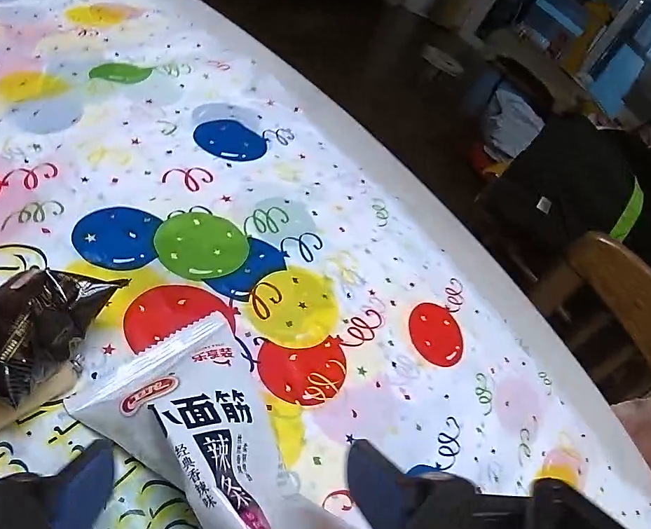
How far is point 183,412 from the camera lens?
15.8 cm

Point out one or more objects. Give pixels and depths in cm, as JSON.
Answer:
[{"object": "white spicy-strip packet", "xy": [217, 439], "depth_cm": 15.6}, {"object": "black snack bag", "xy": [28, 334], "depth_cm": 15.1}]

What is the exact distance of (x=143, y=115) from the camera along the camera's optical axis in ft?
1.009

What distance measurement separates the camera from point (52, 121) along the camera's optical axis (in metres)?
0.267

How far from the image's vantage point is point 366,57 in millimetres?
2752

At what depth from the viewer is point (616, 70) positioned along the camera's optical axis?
369.2 cm

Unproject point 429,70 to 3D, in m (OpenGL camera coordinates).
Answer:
(0.633, 1.131, -2.892)

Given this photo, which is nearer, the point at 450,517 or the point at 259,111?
the point at 450,517

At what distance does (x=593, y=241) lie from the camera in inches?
22.14

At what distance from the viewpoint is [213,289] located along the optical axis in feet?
0.796

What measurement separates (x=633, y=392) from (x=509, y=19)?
4437 mm

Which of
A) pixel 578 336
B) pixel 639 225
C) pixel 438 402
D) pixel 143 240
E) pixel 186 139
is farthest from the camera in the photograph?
pixel 639 225

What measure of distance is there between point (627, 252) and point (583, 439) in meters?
0.327

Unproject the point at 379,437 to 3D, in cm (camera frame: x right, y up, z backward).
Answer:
(2.7, -7.9, -23.3)

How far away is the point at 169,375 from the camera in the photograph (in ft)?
0.568

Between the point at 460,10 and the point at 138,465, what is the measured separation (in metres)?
4.871

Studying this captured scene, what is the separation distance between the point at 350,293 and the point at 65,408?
0.163m

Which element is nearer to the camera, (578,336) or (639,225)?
(578,336)
